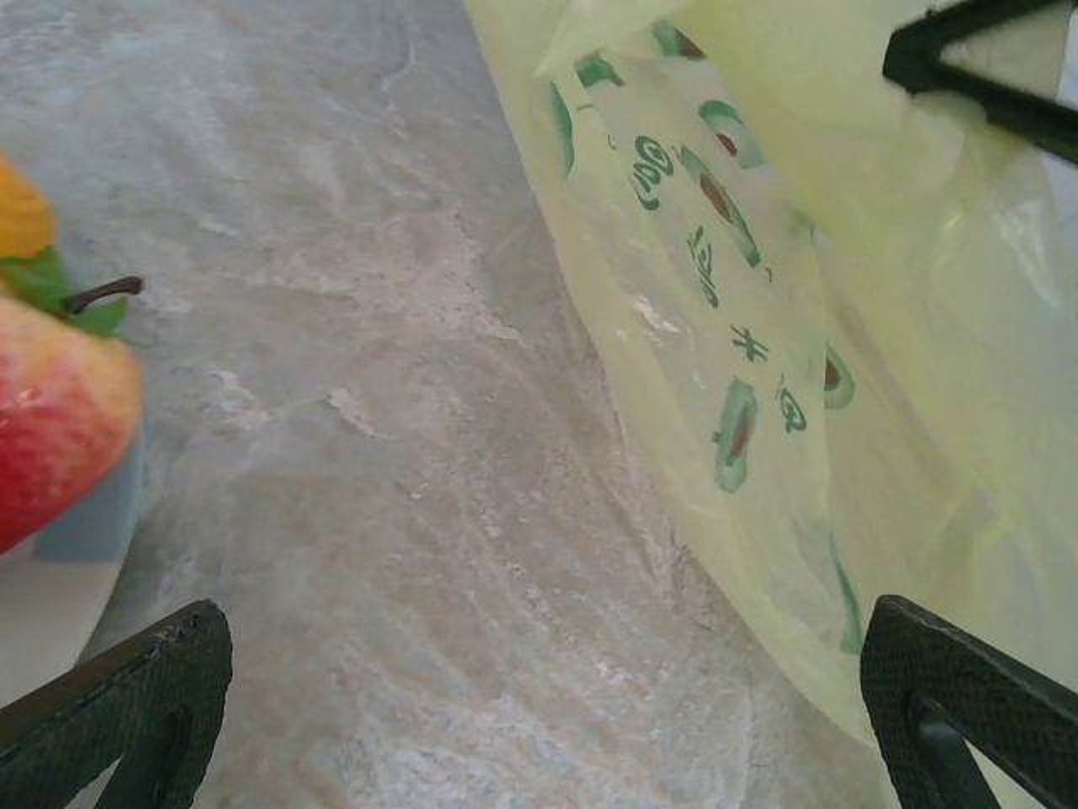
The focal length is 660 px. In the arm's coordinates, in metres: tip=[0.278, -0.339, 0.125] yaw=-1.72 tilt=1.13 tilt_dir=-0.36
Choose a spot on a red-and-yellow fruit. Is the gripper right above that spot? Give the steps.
Red-and-yellow fruit: pixel (51, 422)
Spot straight below the gripper: (372, 742)
Gap right in the picture ≈ -0.091 m
Gap up in the picture ≈ 0.054 m
Picture right, in the arm's axes = (cos(yaw), sin(yaw)) = (cos(-1.72), sin(-1.72)) = (-0.149, -0.989)
Picture up, in the arm's axes = (-sin(yaw), cos(yaw)) = (0.989, -0.149)
Move = gap right × picture right + gap up × picture up = -0.091 × (-0.149, -0.989) + 0.054 × (0.989, -0.149) = (0.067, 0.082) m
Goal = tip + move = (0.278, -0.339) + (0.067, 0.082) = (0.345, -0.257) m
Length of the move = √(0.067² + 0.082²) = 0.106 m
Lined up (within 0.02 m)? 0.106 ≥ 0.02, so no
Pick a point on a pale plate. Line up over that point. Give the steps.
Pale plate: pixel (59, 590)
Spot straight below the gripper: (372, 742)
Gap right in the picture ≈ -0.085 m
Gap up in the picture ≈ 0.029 m
Picture right, in the arm's axes = (cos(yaw), sin(yaw)) = (cos(-1.72), sin(-1.72)) = (-0.149, -0.989)
Picture up, in the arm's axes = (-sin(yaw), cos(yaw)) = (0.989, -0.149)
Move = gap right × picture right + gap up × picture up = -0.085 × (-0.149, -0.989) + 0.029 × (0.989, -0.149) = (0.041, 0.080) m
Goal = tip + move = (0.278, -0.339) + (0.041, 0.080) = (0.319, -0.259) m
Length of the move = √(0.041² + 0.080²) = 0.090 m
Lined up already (within 0.02 m)? 0.090 ≥ 0.02, so no
